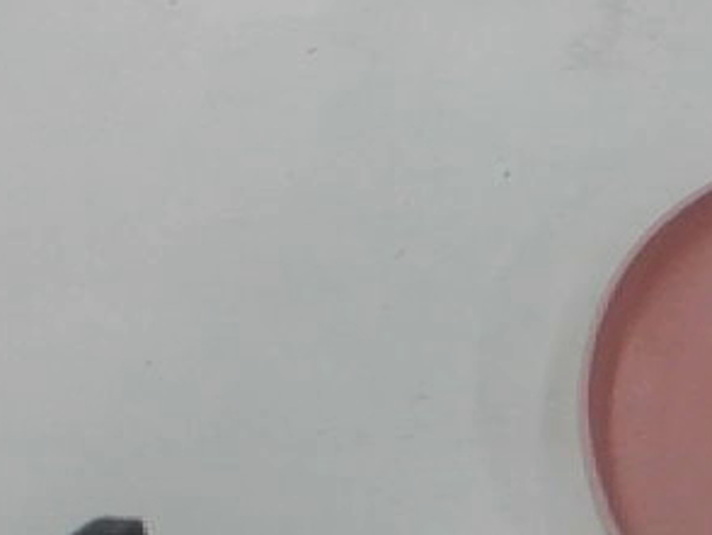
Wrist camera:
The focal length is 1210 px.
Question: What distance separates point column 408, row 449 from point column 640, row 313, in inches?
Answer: 3.5 inches

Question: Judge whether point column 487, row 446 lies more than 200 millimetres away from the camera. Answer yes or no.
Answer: yes

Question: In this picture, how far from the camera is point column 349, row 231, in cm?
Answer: 43.8 centimetres

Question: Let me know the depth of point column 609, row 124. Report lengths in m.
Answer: 0.455 metres

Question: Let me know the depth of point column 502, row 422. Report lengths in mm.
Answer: 388 millimetres

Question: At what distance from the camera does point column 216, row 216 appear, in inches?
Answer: 17.6 inches

